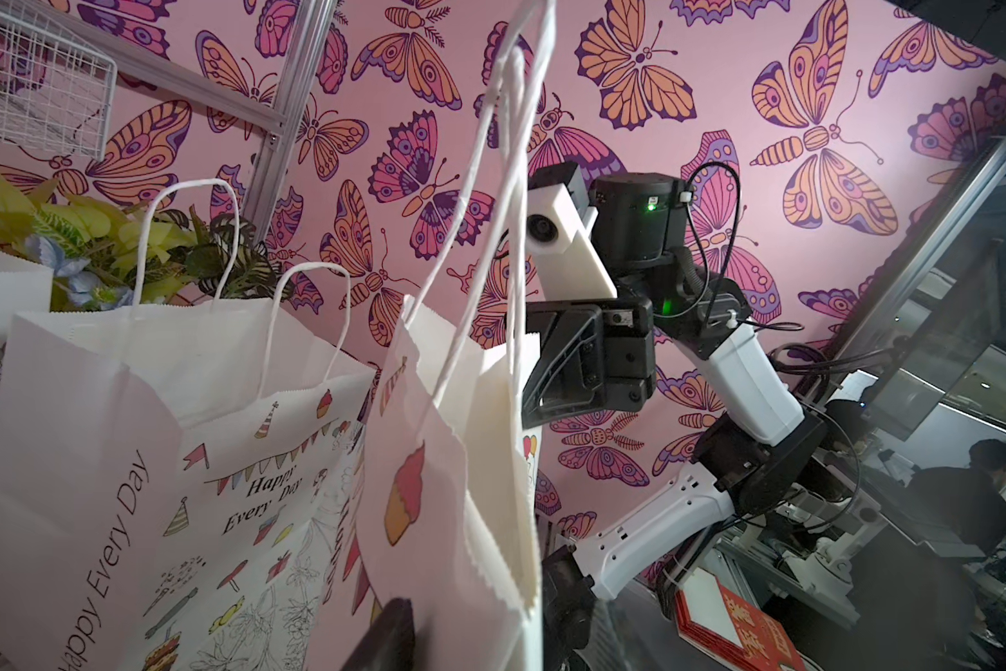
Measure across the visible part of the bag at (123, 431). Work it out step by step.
Physical size ≈ 31.6 cm
Endpoints: (23, 314), (261, 593)
Apparent size = √((261 - 23)² + (593 - 314)²) = 367 px
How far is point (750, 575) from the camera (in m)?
1.115
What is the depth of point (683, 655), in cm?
71.6
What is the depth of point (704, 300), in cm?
35.4
